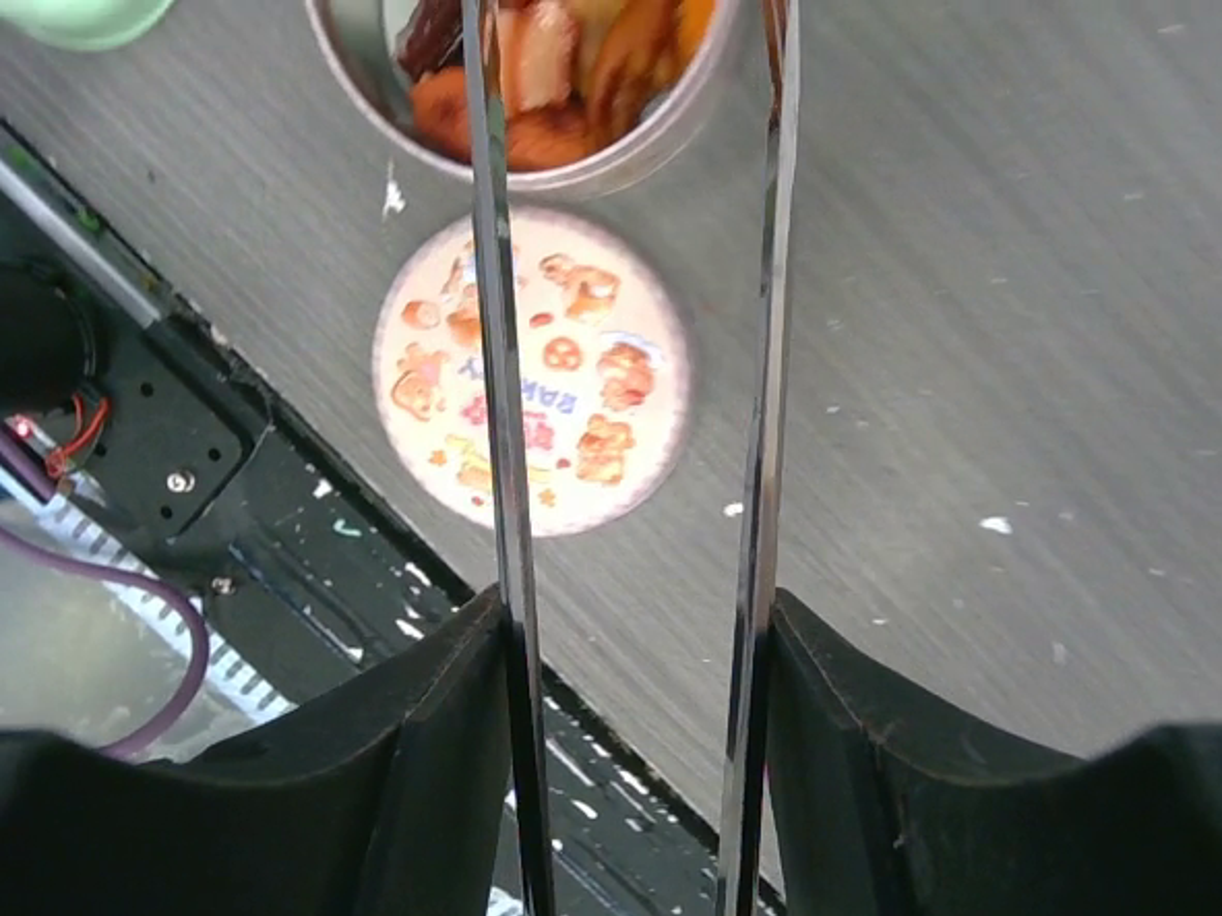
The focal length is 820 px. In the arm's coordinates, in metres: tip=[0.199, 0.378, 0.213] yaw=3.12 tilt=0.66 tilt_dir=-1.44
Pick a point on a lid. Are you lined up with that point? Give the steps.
Lid: pixel (604, 356)
Going straight down, the gripper lands at: (701, 446)
Offset right in the image ≈ -0.038 m
Offset up in the image ≈ 0.037 m
Image right, in the arm's axes = (cos(yaw), sin(yaw)) = (cos(3.12), sin(3.12)) = (-1.000, 0.022)
Image up, in the arm's axes = (-sin(yaw), cos(yaw)) = (-0.022, -1.000)
Move = offset right * image right + offset up * image up = -0.038 * (-1.000, 0.022) + 0.037 * (-0.022, -1.000) = (0.037, -0.038) m
Target = tip + move = (0.199, 0.378) + (0.037, -0.038) = (0.236, 0.340) m
Distance to move = sqrt(0.037^2 + (-0.038)^2) = 0.053 m
Lined up (within 0.02 m)? 0.053 >= 0.02, so no
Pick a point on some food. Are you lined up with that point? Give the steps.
Food: pixel (586, 63)
Going straight down, the gripper lands at: (701, 446)
Offset right in the image ≈ -0.038 m
Offset up in the image ≈ 0.137 m
Image right, in the arm's axes = (cos(yaw), sin(yaw)) = (cos(3.12), sin(3.12)) = (-1.000, 0.022)
Image up, in the arm's axes = (-sin(yaw), cos(yaw)) = (-0.022, -1.000)
Move = offset right * image right + offset up * image up = -0.038 * (-1.000, 0.022) + 0.137 * (-0.022, -1.000) = (0.035, -0.138) m
Target = tip + move = (0.199, 0.378) + (0.035, -0.138) = (0.234, 0.240) m
Distance to move = sqrt(0.035^2 + (-0.138)^2) = 0.142 m
Lined up (within 0.02 m)? 0.142 >= 0.02, so no
